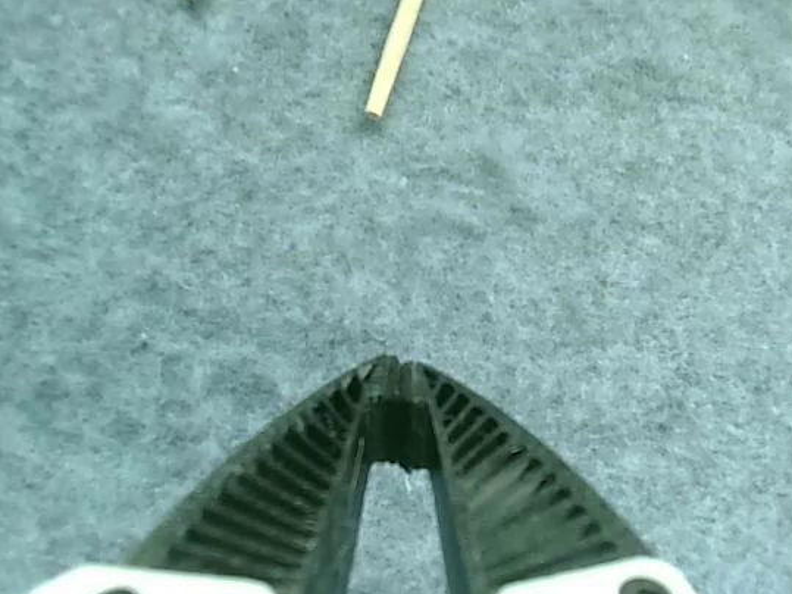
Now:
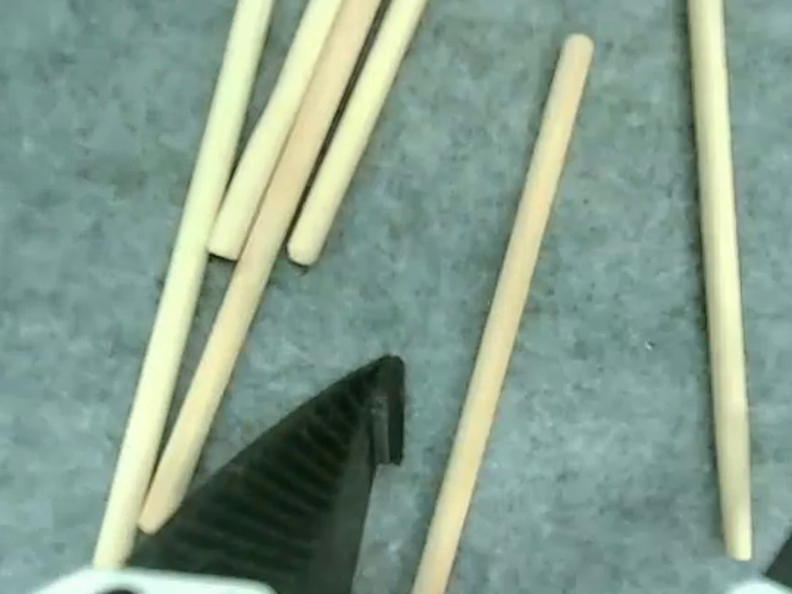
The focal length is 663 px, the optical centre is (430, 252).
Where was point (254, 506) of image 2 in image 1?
on the gripper
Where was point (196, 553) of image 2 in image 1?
on the gripper
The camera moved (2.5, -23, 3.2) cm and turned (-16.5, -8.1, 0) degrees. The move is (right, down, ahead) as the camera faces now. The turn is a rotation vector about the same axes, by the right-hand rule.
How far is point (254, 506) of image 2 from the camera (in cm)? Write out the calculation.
In image 1: it moves with the camera, so can't triangulate
Estimated depth ≈ 9.0 cm
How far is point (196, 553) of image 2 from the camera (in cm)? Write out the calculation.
In image 1: it moves with the camera, so can't triangulate
Estimated depth ≈ 8.2 cm
